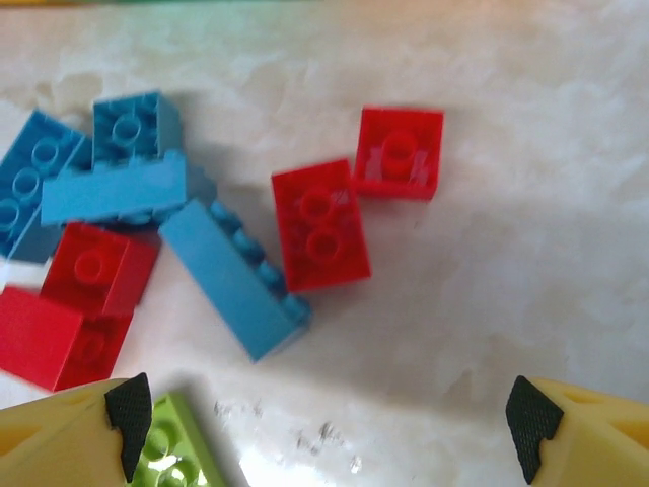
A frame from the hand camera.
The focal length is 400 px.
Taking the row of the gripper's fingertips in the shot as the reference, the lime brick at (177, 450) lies below it.
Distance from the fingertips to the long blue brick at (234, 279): 0.07 m.
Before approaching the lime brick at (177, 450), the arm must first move 0.06 m to the left and 0.07 m down.
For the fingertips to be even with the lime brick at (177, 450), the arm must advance 0.04 m.
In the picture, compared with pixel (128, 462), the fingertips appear higher.
